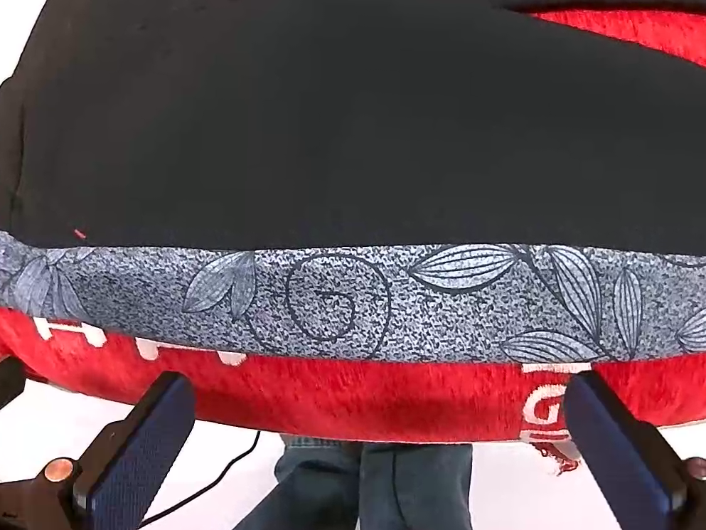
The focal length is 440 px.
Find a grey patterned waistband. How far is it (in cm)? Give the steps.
Location: (426, 303)
Edges: (441, 361), (444, 245)
Size in pixels = sqrt((444 - 441)**2 + (361 - 245)**2) = 116 px
Real size ~ 5.9 cm
Depth = focal length * real size / size in pixels = 440 * 5.9 / 116 = 22.4 cm
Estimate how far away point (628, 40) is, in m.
0.207
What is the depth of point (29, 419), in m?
0.771
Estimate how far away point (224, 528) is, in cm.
73.3
